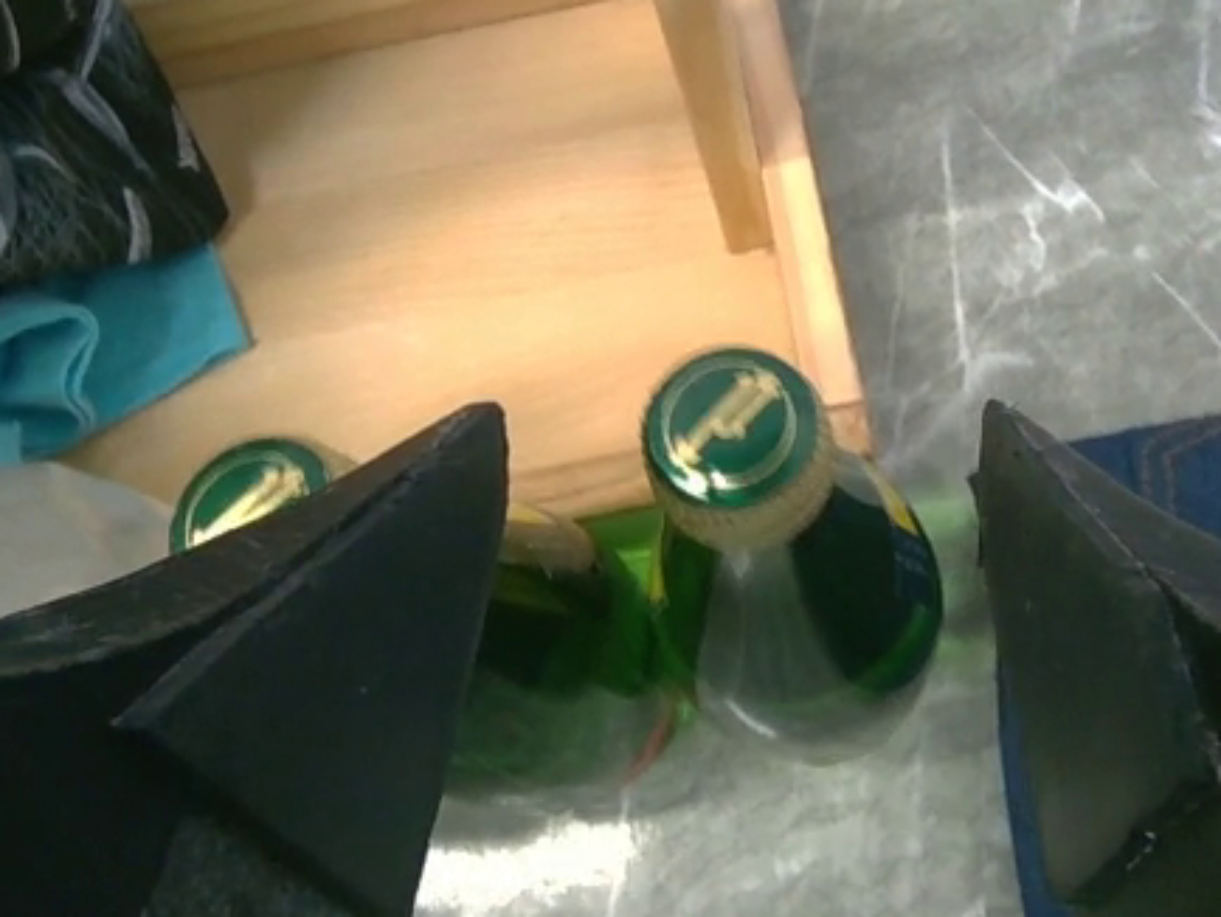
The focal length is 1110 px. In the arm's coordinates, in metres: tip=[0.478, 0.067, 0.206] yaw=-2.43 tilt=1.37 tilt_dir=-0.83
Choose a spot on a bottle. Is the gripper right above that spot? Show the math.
Bottle: pixel (794, 592)
Spot straight below the gripper: (743, 451)
Error right in the image ≈ 0.001 m
Error up in the image ≈ -0.009 m
Image right, in the arm's axes = (cos(yaw), sin(yaw)) = (cos(-2.43), sin(-2.43)) = (-0.757, -0.653)
Image up, in the arm's axes = (-sin(yaw), cos(yaw)) = (0.653, -0.757)
Move = error right × image right + error up × image up = 0.001 × (-0.757, -0.653) + (-0.009) × (0.653, -0.757) = (-0.007, 0.006) m
Target = tip + move = (0.478, 0.067) + (-0.007, 0.006) = (0.471, 0.073) m
Length of the move = √((-0.007)² + 0.006²) = 0.009 m
Lined up (within 0.02 m)? 0.009 < 0.02, so yes
